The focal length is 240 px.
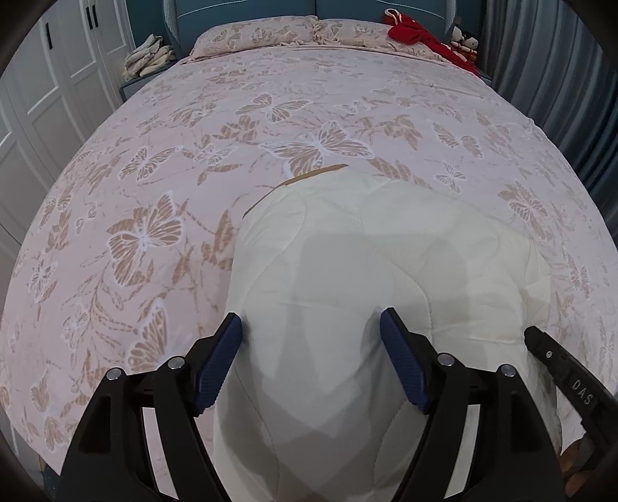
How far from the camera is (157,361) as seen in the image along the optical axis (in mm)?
167

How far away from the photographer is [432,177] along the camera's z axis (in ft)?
0.932

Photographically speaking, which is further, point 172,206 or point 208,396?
point 172,206

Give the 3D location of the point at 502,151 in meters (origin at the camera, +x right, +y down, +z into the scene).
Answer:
(0.420, -0.215, 0.353)

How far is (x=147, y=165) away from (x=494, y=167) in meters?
0.616

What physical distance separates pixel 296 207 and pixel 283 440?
14.8cm

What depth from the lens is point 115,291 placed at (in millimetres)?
201

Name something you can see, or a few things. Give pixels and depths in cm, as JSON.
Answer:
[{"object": "butterfly-patterned bed", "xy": [154, 162], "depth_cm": 32.3}]

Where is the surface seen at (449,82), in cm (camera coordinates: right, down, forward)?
(54.0, -64.9, 62.1)

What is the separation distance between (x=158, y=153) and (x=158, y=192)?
0.122 metres

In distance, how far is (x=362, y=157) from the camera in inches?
11.92

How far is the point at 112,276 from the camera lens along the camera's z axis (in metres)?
0.210

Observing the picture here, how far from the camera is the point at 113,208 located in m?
0.270

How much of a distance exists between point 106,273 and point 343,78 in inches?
26.27

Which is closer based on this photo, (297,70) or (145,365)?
(145,365)

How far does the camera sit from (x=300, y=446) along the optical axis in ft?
0.298

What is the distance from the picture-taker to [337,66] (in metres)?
0.585
